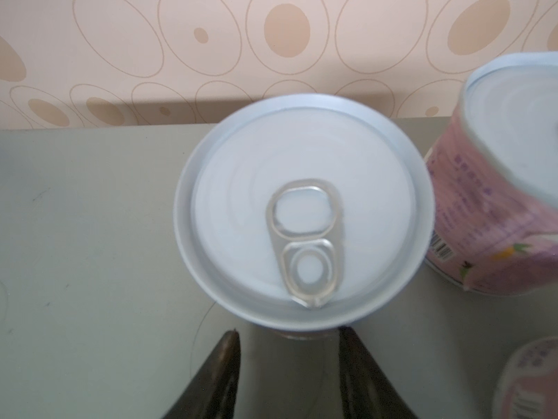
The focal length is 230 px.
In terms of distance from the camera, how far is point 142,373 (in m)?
0.107

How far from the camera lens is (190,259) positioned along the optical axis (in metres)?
0.065

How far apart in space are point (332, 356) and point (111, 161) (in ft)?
0.593

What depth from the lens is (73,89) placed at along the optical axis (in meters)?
0.398

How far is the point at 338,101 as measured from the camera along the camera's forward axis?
8.9cm

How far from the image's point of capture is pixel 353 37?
0.284 meters

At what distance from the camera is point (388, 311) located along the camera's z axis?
107mm

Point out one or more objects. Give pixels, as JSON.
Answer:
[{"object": "orange-labelled can", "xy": [302, 210]}]

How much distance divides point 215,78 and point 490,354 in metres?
0.399

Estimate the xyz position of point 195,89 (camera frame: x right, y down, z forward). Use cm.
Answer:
(-13.1, -17.8, 37.5)

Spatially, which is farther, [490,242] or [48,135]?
[48,135]

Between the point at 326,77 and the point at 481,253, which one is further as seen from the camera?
the point at 326,77

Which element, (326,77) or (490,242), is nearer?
(490,242)

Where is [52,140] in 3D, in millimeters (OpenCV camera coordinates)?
(-171, -49, 185)

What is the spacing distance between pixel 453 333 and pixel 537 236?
5.5cm

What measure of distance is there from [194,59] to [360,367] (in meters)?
0.385

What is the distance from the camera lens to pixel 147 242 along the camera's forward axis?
13.7 centimetres

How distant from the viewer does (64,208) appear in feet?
0.507
